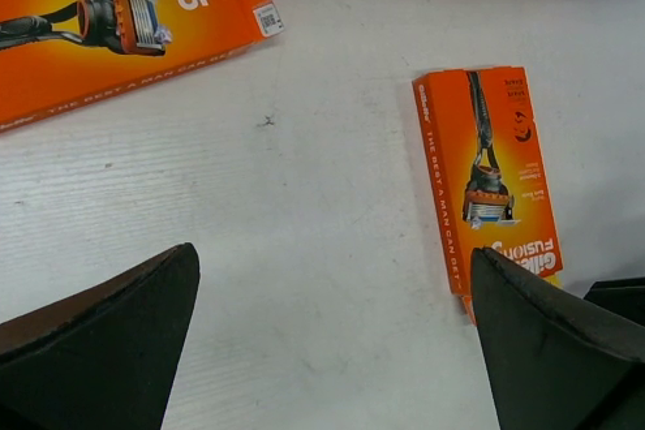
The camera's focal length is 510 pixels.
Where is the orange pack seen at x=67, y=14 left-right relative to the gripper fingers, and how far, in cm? I'd say 16.5cm to the left.
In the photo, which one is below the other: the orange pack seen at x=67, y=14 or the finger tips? In the photo, the finger tips are below the orange pack seen at x=67, y=14.
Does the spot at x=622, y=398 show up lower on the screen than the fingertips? Yes.
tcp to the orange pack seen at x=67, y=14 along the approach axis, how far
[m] 0.186m ahead.
